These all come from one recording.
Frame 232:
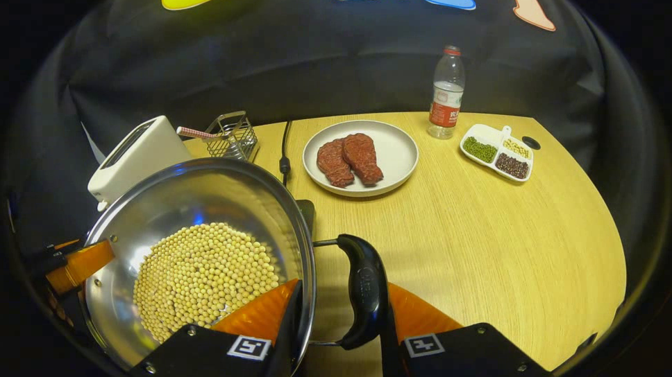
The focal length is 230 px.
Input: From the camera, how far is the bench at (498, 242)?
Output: About 26 cm.
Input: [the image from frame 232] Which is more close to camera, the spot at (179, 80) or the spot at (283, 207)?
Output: The spot at (283, 207).
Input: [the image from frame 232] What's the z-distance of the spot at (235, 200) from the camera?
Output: About 21 cm.
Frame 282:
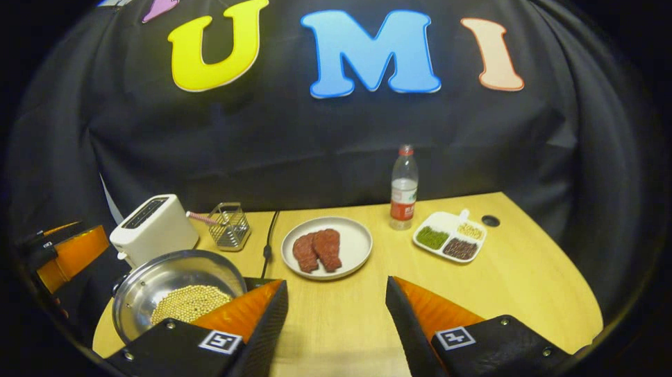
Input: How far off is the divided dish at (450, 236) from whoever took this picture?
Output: About 45 cm.
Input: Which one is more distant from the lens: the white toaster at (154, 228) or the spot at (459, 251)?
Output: The spot at (459, 251).
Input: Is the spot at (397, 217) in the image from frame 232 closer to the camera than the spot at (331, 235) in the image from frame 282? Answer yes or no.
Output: Yes.
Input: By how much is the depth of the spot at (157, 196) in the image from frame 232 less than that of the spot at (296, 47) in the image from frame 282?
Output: 27 cm.
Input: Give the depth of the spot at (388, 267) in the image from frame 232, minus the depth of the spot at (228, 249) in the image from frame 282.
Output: -21 cm.
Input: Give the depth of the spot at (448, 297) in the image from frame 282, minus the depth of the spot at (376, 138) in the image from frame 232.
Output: -12 cm.
